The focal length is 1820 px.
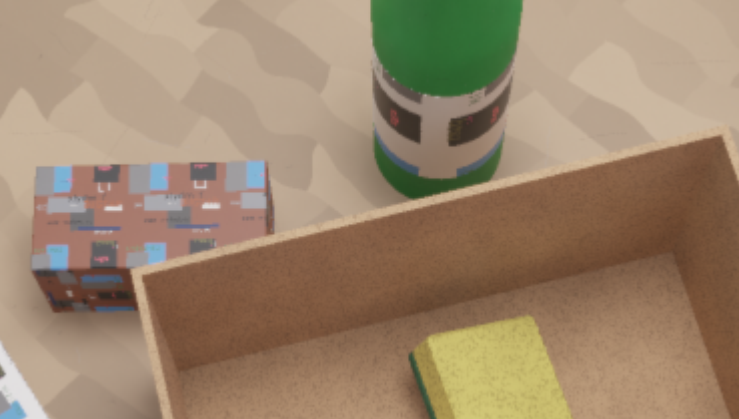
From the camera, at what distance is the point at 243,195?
0.995 metres

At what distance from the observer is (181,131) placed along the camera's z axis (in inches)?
42.98

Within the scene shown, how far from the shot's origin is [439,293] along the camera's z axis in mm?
1022

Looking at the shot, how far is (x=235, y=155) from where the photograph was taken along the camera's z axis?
108.6cm
